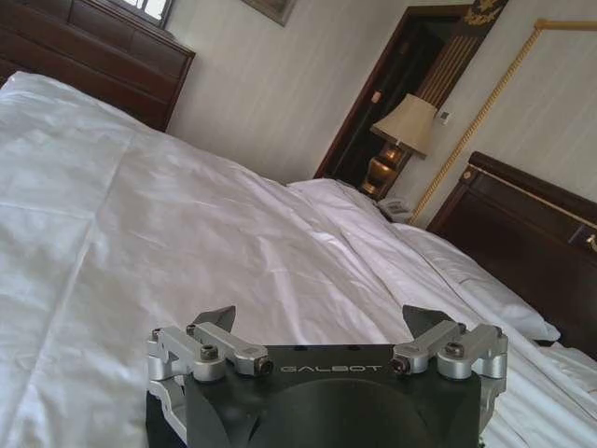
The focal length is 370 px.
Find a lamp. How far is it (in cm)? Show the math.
Location: (398, 131)
Edges: (368, 169), (434, 107)
Size in pixels = √((434 - 368)² + (169 - 107)²) = 91 px
Actual size ≈ 58.0 cm
Distance = focal length · actual size / size in pixels = 370 · 58.0 / 91 = 235.8 cm
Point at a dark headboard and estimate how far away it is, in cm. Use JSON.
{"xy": [532, 234], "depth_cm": 177.7}
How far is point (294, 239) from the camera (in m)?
1.083
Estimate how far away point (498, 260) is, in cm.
188.3
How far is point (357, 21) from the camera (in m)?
3.296
